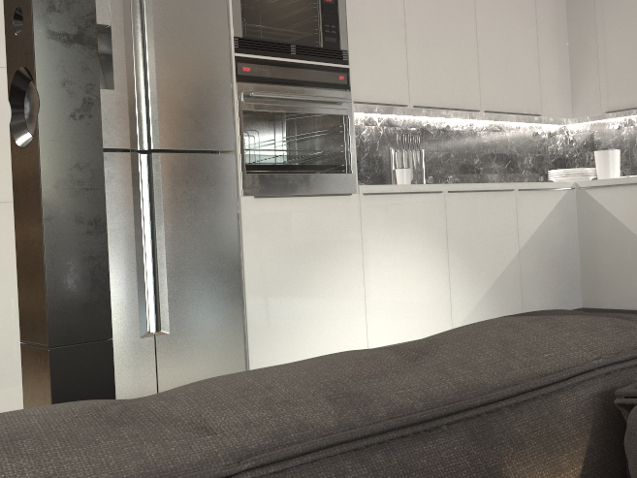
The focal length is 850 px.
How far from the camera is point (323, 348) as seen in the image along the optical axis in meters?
4.29

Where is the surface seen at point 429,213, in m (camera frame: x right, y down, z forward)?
(0.62, -0.14, 4.72)

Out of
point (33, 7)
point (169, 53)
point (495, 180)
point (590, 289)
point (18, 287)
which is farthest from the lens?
point (495, 180)

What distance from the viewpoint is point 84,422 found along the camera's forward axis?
2.02 feet

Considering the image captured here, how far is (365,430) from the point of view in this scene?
600 mm

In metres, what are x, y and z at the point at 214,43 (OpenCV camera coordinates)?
(-0.46, -0.89, 3.98)

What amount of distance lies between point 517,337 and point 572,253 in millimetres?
4944

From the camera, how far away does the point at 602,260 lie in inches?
211

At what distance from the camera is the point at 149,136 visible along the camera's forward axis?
381cm

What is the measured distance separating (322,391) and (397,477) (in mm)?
95

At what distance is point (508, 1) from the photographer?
5.53 m

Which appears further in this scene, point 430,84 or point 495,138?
point 495,138

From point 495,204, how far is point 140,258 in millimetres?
2220

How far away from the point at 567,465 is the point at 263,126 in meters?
3.59

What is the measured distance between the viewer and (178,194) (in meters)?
3.86

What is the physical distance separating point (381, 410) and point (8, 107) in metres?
3.15

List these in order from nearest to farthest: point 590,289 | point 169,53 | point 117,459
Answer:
point 117,459
point 169,53
point 590,289

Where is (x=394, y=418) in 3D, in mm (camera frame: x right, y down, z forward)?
(55, 130, 624)

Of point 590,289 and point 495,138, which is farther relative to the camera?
point 495,138

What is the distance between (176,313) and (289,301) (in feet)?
1.87

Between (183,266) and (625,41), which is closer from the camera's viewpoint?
(183,266)

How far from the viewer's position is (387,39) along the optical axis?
4902 millimetres

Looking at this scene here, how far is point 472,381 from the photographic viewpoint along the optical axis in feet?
2.22
